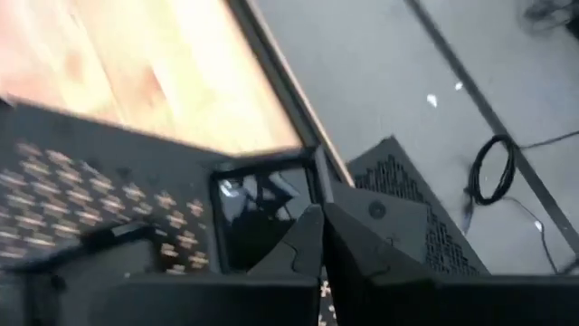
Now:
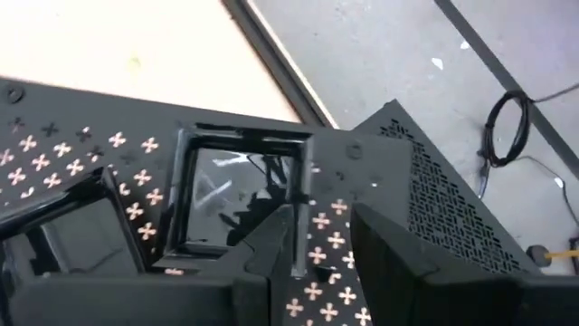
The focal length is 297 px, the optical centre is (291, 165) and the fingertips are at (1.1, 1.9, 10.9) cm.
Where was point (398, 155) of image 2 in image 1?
[416, 217]
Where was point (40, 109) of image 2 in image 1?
[84, 143]
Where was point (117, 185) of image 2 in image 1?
[152, 225]
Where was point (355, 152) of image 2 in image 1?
[378, 213]
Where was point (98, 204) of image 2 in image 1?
[134, 243]
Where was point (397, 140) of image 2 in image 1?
[413, 204]
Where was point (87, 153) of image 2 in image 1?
[126, 190]
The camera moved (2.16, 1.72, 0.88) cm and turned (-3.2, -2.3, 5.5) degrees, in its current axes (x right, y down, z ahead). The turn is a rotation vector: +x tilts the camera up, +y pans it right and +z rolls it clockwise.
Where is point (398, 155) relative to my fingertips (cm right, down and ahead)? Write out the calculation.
Match in image 1: (416, 217)
Lens distortion: small
Corrected for the turn = (416, 217) rotated by (3.2, 2.3, -5.5) degrees = (433, 188)
Disparity in x = 433 - 398 = 35 px
Pixels from centre = 433 - 291 = 142 px
Depth = (focal length · move right - pixels from centre · move ahead) / disparity = (297 · 2.16 - 142 · 0.88) / 35 = (641.52 - 124.96) / 35 = 516.56 / 35 = 14.8 cm
Right of the camera = (x - centre x) · depth / focal length = (398 - 291) · 14.8 / 297 = 5.3 cm
Down from the camera = (y - centre y) · depth / focal length = (155 - 165) · 14.8 / 297 = -0.5 cm
From the fingertips = (right, down, depth) - fingertips = (5.3, -0.5, 14.8) - (1.1, 1.9, 10.9) = (4.2, -2.4, 3.9) cm
Would the fingertips close on that exact spot? no
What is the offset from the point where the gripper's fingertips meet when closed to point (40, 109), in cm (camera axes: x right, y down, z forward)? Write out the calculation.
Match in image 1: (84, 143)
Lens distortion: small
Corrected for the turn = (84, 143) rotated by (3.2, 2.3, -5.5) degrees = (99, 146)
Disparity in x = 99 - 40 = 59 px
Pixels from centre = 99 - 291 = -192 px
Depth = (focal length · move right - pixels from centre · move ahead) / disparity = (297 · 2.16 - (-192) · 0.88) / 59 = (641.52 - (-168.96)) / 59 = 810.48 / 59 = 13.7 cm
Right of the camera = (x - centre x) · depth / focal length = (40 - 291) · 13.7 / 297 = -11.6 cm
Down from the camera = (y - centre y) · depth / focal length = (109 - 165) · 13.7 / 297 = -2.6 cm
From the fingertips = (right, down, depth) - fingertips = (-11.6, -2.6, 13.7) - (1.1, 1.9, 10.9) = (-12.7, -4.5, 2.8) cm
Would the fingertips close on that exact spot? no
